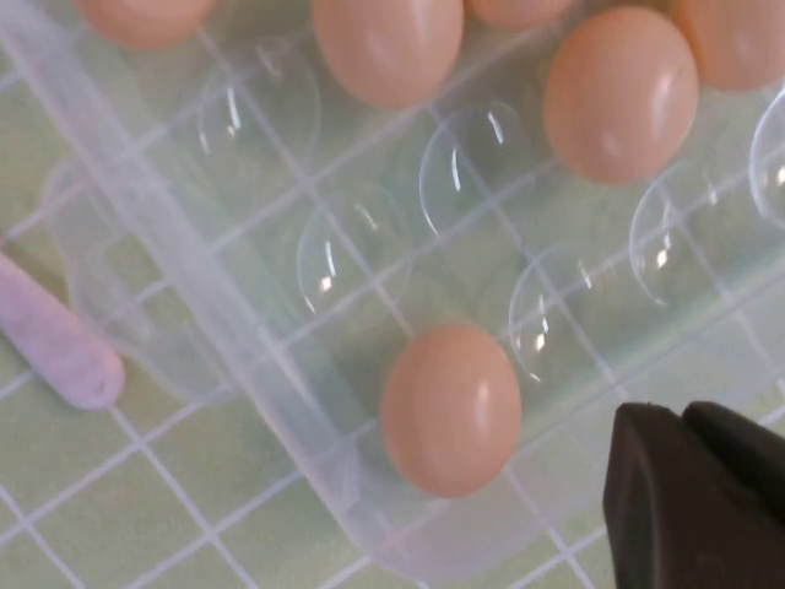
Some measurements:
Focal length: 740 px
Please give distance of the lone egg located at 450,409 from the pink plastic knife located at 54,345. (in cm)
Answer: 13.0
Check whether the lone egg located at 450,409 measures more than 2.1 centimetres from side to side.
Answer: Yep
